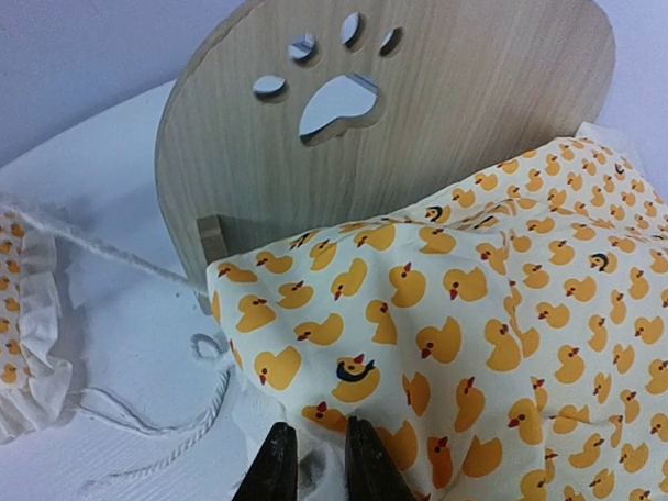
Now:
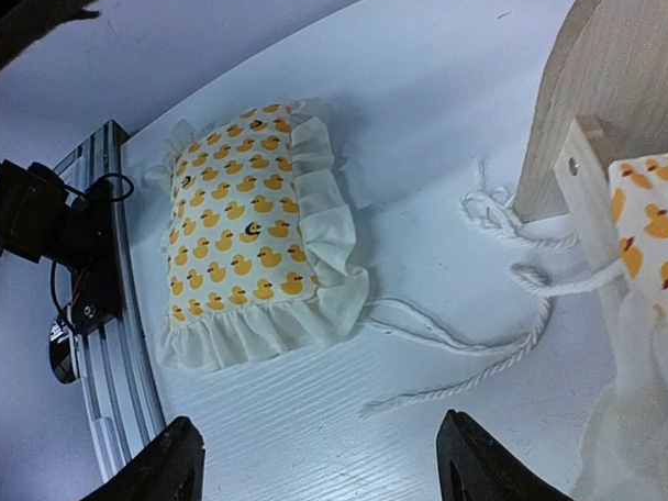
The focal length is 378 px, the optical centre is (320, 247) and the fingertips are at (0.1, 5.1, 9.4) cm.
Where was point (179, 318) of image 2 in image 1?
out of view
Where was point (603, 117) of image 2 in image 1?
[230, 214]
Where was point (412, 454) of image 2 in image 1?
out of view
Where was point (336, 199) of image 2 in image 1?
[54, 298]
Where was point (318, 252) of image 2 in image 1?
[29, 346]
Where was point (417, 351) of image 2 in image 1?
[117, 436]
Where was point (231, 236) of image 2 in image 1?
out of view
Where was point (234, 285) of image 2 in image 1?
out of view
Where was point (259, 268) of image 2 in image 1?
out of view
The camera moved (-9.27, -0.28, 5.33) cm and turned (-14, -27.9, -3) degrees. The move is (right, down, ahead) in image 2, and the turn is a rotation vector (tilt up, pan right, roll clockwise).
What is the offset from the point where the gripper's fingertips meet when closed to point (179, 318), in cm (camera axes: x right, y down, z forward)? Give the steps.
In image 1: out of view, so can't triangulate
Estimated depth ≈ 29.5 cm
Right of the camera ≈ -11.7 cm
Down from the camera ≈ 5.9 cm
From the fingertips = (right, down, depth) - fingertips = (-11.7, 5.9, 29.5) - (0.1, 5.1, 9.4) = (-11.8, 0.8, 20.1) cm
Between the fingers? no
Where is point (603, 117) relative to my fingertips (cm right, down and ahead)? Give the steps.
In image 1: (230, 214)
Lens distortion: too large to triangulate
Estimated depth ≈ 15.0 cm
Right of the camera ≈ 14.7 cm
Down from the camera ≈ -6.8 cm
From the fingertips = (right, down, depth) - fingertips = (14.7, -6.8, 15.0) - (0.1, 5.1, 9.4) = (14.6, -11.9, 5.6) cm
Between the fingers? no
